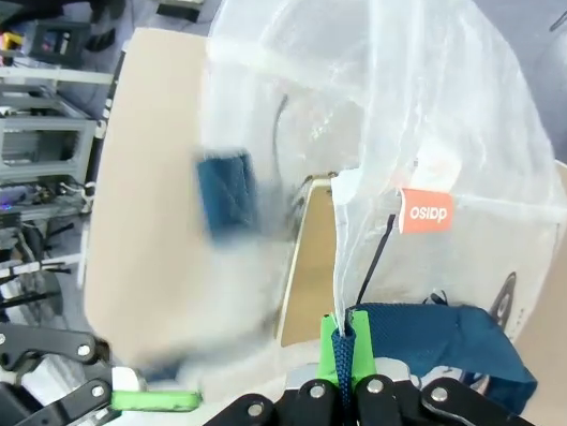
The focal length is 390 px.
Pixel (21, 247) — depth? (Unit: feet) 8
I'm trying to tell which is farther from the camera, pixel (45, 16) or pixel (102, 360). pixel (45, 16)
Work out how far pixel (71, 140) is from the camera's viewpoint. (Unit: feet) 7
